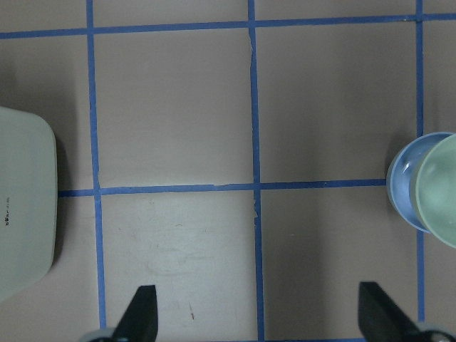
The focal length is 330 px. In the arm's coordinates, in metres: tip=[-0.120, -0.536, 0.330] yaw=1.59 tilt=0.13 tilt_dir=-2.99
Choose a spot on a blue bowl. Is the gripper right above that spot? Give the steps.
Blue bowl: at (404, 163)
Where the gripper would land: (244, 214)
Gap right in the image: about 0.214 m
Gap up in the image: about 0.069 m
Image right, in the arm's axes = (cos(yaw), sin(yaw)) = (cos(1.59), sin(1.59)) = (-0.019, 1.000)
Image up, in the arm's axes = (-sin(yaw), cos(yaw)) = (-1.000, -0.019)
Move = gap right * image right + gap up * image up = 0.214 * (-0.019, 1.000) + 0.069 * (-1.000, -0.019) = (-0.073, 0.213) m
Goal = tip + move = (-0.120, -0.536) + (-0.073, 0.213) = (-0.193, -0.323) m
Length of the move = sqrt((-0.073)^2 + 0.213^2) = 0.225 m
Lined up (within 0.02 m)? 0.225 >= 0.02, so no
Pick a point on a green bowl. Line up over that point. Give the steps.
Green bowl: at (432, 183)
Where the gripper would land: (244, 214)
Gap right in the image: about 0.270 m
Gap up in the image: about 0.041 m
Image right, in the arm's axes = (cos(yaw), sin(yaw)) = (cos(1.59), sin(1.59)) = (-0.019, 1.000)
Image up, in the arm's axes = (-sin(yaw), cos(yaw)) = (-1.000, -0.019)
Move = gap right * image right + gap up * image up = 0.270 * (-0.019, 1.000) + 0.041 * (-1.000, -0.019) = (-0.046, 0.269) m
Goal = tip + move = (-0.120, -0.536) + (-0.046, 0.269) = (-0.166, -0.267) m
Length of the move = sqrt((-0.046)^2 + 0.269^2) = 0.273 m
Lined up already (within 0.02 m)? 0.273 >= 0.02, so no
